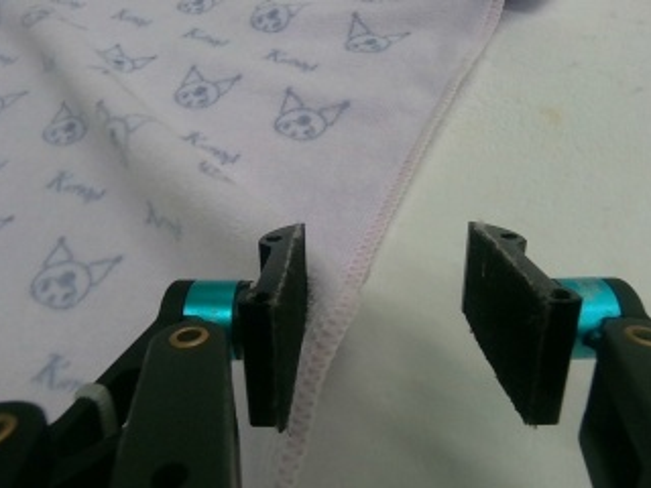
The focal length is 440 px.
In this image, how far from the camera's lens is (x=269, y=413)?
0.074m

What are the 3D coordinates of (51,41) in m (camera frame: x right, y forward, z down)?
(-0.123, 0.201, -0.091)

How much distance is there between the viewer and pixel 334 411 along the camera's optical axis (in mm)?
116

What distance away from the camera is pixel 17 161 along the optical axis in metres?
0.171

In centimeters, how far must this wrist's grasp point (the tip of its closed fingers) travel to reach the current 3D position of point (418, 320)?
2.6

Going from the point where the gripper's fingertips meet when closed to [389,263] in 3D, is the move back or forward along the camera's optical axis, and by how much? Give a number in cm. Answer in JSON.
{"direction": "forward", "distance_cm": 2.7}

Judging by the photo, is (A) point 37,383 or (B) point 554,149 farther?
(B) point 554,149

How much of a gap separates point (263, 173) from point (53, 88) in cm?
10.2

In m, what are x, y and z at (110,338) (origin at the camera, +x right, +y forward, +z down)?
(-0.051, 0.106, 0.022)

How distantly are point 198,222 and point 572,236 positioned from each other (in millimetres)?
113

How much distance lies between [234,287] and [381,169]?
3.72 inches

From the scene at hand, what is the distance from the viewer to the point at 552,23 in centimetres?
19.5

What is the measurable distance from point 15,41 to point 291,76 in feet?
0.431

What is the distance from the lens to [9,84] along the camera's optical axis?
0.642 feet

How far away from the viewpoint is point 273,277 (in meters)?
0.078

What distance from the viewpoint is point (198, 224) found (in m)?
0.121

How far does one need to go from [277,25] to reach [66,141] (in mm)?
109

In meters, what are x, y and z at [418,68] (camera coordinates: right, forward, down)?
(0.040, 0.189, -0.076)

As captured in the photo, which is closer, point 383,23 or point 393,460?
point 393,460

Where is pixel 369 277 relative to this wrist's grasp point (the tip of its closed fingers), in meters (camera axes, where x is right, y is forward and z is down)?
(0.001, 0.025, 0.004)

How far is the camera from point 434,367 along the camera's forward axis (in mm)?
119

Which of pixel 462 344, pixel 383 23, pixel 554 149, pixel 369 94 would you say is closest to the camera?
pixel 462 344

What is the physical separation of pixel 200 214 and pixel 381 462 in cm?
7.9

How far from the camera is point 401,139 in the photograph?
0.167 meters

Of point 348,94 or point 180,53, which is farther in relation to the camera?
point 180,53

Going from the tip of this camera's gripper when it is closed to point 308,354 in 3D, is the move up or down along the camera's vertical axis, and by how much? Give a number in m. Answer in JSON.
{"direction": "down", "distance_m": 0.020}

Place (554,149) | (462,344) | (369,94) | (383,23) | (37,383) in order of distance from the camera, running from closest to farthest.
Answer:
(37,383), (462,344), (554,149), (369,94), (383,23)
